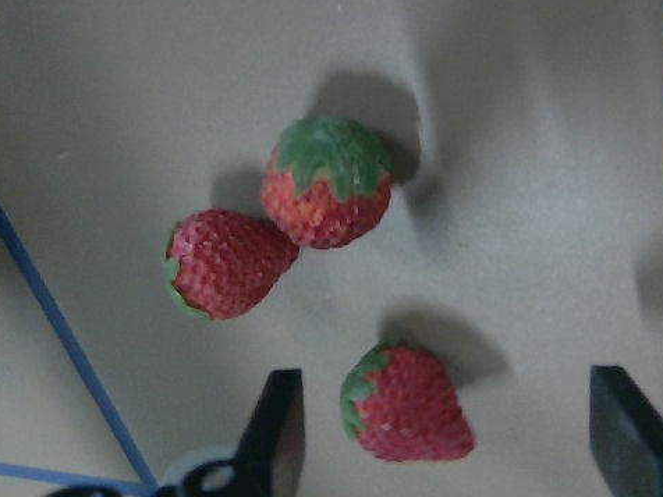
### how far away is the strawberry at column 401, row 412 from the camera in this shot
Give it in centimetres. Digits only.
18.0

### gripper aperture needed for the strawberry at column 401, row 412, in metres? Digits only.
0.034

